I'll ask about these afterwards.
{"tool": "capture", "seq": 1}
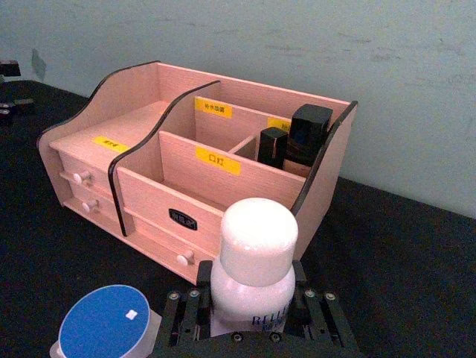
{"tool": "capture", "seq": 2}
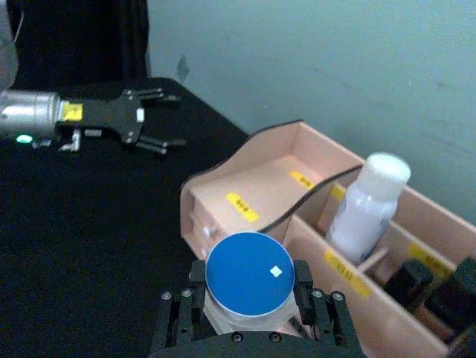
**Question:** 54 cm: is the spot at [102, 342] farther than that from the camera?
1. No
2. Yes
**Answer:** 1.

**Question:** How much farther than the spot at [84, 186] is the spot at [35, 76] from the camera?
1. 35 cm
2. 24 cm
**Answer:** 1.

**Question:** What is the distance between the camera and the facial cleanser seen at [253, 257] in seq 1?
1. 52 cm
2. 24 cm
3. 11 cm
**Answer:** 3.

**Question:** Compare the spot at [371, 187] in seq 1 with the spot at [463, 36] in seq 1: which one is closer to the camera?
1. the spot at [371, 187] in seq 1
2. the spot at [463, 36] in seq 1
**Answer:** 2.

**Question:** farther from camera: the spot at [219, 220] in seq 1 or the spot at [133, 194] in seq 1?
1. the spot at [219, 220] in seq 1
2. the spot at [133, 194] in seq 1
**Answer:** 2.

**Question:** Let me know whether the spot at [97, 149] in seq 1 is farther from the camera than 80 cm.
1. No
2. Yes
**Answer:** 1.

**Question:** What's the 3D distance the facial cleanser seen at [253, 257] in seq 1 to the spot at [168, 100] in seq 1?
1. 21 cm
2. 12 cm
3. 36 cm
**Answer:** 3.

